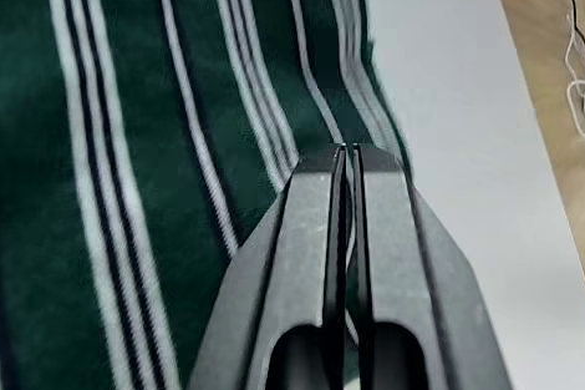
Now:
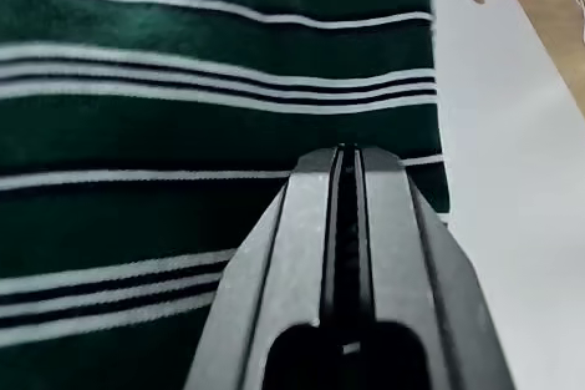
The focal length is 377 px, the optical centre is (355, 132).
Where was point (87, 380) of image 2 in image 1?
on the gripper
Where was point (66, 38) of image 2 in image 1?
out of view
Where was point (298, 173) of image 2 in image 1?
on the gripper
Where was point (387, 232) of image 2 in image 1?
on the gripper
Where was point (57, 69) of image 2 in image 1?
out of view
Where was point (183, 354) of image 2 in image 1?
on the gripper
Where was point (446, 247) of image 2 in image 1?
on the gripper
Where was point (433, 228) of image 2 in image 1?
on the gripper
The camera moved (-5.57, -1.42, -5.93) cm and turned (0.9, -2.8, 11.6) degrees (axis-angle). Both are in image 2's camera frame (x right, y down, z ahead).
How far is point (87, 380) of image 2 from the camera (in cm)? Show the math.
In image 1: it moves with the camera, so can't triangulate
Depth ≈ 6.4 cm
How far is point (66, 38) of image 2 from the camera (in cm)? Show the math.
In image 1: out of view, so can't triangulate
Depth ≈ 8.0 cm
